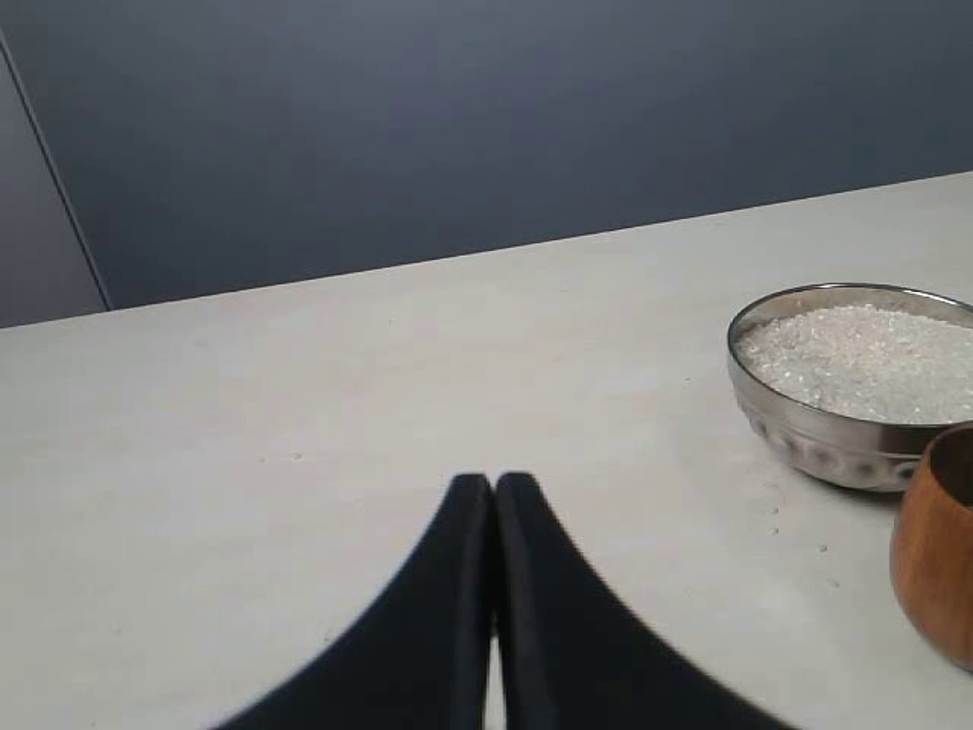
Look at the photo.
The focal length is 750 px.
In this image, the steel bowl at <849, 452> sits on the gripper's right.
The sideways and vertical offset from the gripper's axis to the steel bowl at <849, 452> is 0.161 m right and 0.097 m down.
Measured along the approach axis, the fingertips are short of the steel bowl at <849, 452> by 0.196 m.
